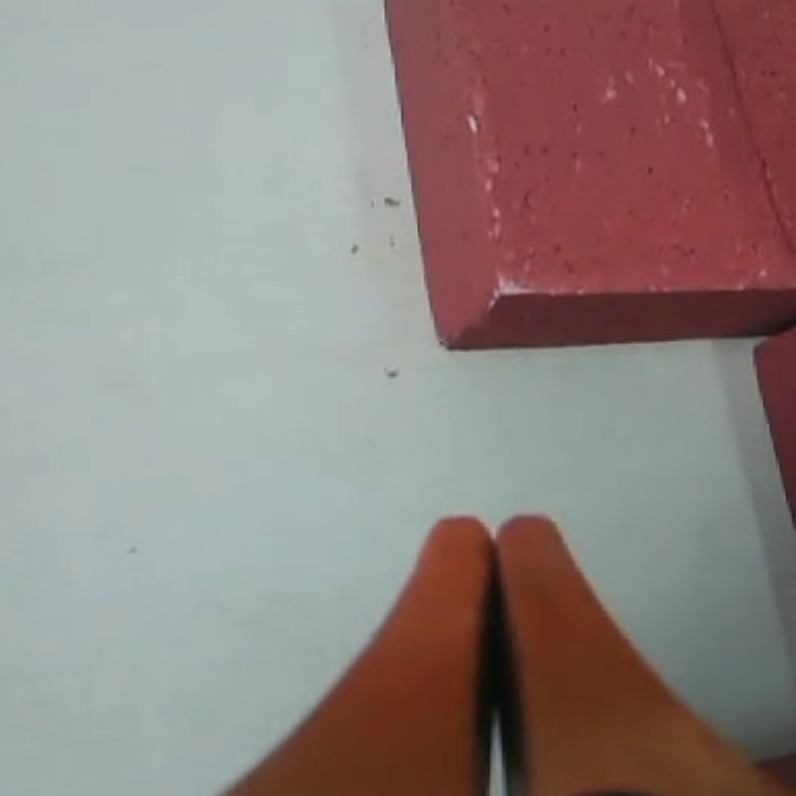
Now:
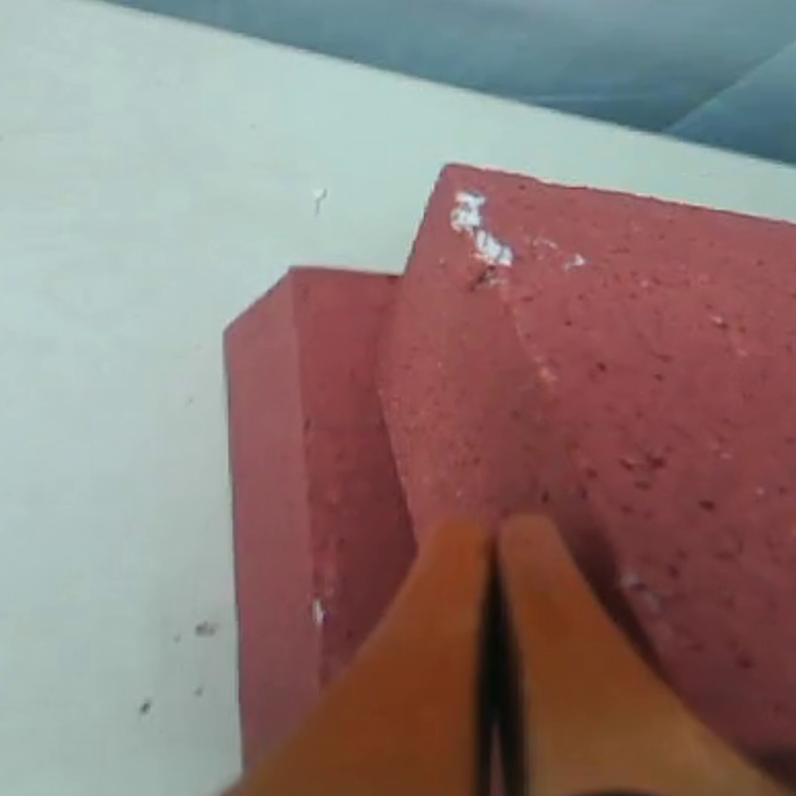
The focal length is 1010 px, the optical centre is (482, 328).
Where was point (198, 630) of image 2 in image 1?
[387, 201]
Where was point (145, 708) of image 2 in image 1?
[360, 247]
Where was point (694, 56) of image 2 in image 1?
out of view
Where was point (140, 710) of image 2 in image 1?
[357, 247]
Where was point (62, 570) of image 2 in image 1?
[292, 150]
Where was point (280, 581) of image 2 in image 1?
[447, 127]
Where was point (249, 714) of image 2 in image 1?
[435, 245]
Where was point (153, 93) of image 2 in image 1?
out of view
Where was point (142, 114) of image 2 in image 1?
out of view
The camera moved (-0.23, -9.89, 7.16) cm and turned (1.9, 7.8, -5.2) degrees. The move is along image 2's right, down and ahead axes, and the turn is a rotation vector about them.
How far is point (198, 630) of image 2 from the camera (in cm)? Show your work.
Same point in image 1: (387, 201)
Lens distortion: small
With the camera's turn undone = (387, 201) rotated by (-1.9, -7.8, 5.2) degrees = (257, 218)
Shift in y = 218 − 630 = -412 px
Pixels from centre = 218 − 328 = -110 px
Depth = (focal length × move down − pixels from centre × move ahead) / shift = (1010 × (-9.89) − (-110) × 7.16) / (-412) = (-9988.9 − (-787.6)) / (-412) = -9201.3 / (-412) = 22.3 cm
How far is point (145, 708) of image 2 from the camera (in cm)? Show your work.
Same point in image 1: (360, 247)
Lens distortion: small
With the camera's turn undone = (360, 247) rotated by (-1.9, -7.8, 5.2) degrees = (225, 262)
Shift in y = 262 − 708 = -446 px
Pixels from centre = 262 − 328 = -66 px
Depth = (focal length × move down − pixels from centre × move ahead) / shift = (1010 × (-9.89) − (-66) × 7.16) / (-446) = (-9988.9 − (-472.56)) / (-446) = -9516.34 / (-446) = 21.3 cm
